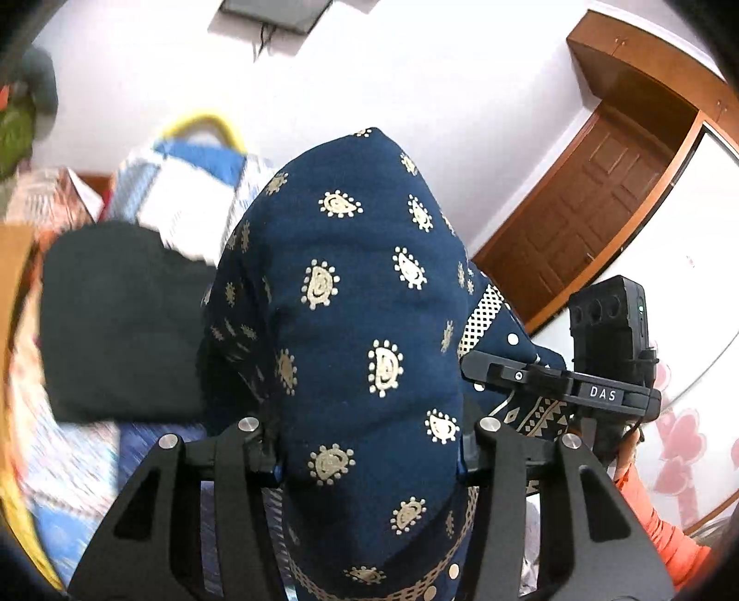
The distance separating the navy garment at (369, 333) and the surface at (563, 419) is roughly 0.15 metres.
The distance separating the surface at (336, 261) and the surface at (202, 84) is roughly 1.29 metres.
The distance separating the surface at (358, 297) and the surface at (396, 140) is roughly 1.52 metres.
The distance separating the surface at (284, 196) and the surface at (268, 288) is roughly 0.03 metres.
